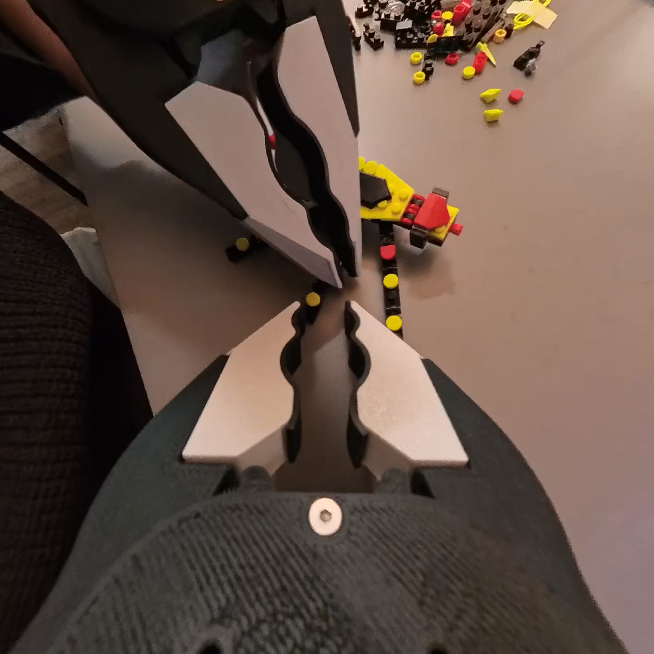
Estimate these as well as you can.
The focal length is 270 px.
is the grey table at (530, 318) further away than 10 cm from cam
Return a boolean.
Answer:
True
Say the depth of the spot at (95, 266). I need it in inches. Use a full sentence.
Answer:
The camera sees the spot at (95, 266) at a depth of 9.4 in.
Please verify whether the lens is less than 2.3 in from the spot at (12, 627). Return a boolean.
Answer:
False
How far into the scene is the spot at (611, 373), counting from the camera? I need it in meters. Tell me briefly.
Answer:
The depth of the spot at (611, 373) is 0.140 m.
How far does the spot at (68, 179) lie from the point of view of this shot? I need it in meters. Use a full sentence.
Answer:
Relative to the camera, the spot at (68, 179) sits at a depth of 1.129 m.
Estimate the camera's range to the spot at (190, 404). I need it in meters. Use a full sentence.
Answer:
The spot at (190, 404) has a depth from the camera of 0.076 m.
